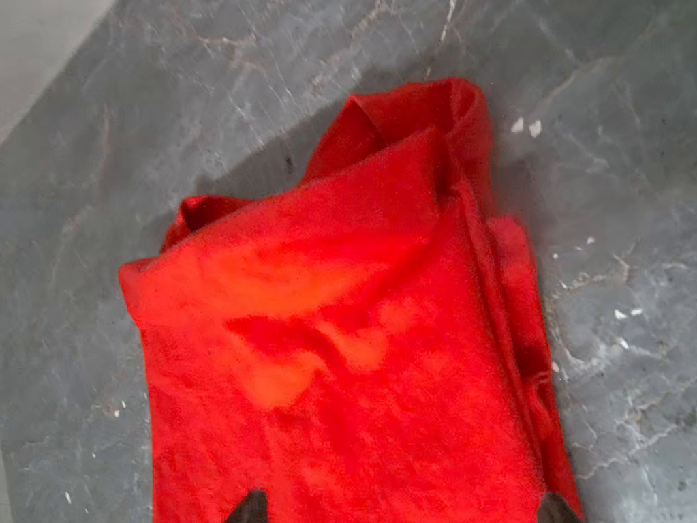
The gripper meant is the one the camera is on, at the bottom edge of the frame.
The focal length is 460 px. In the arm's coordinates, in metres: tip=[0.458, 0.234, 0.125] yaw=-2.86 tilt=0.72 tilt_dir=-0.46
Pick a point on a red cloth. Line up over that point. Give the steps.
Red cloth: at (334, 311)
Spot straight below the gripper: (525, 401)
Gap right in the image ≈ -0.083 m
Gap up in the image ≈ 0.026 m
Image right, in the arm's axes = (cos(yaw), sin(yaw)) = (cos(-2.86), sin(-2.86)) = (-0.961, -0.278)
Image up, in the arm's axes = (-sin(yaw), cos(yaw)) = (0.278, -0.961)
Move = gap right × image right + gap up × image up = -0.083 × (-0.961, -0.278) + 0.026 × (0.278, -0.961) = (0.087, -0.002) m
New position = tip + move = (0.458, 0.234) + (0.087, -0.002) = (0.545, 0.232) m
Distance to move = √(0.087² + (-0.002)²) = 0.087 m
Lined up already (within 0.02 m)? 0.087 ≥ 0.02, so no
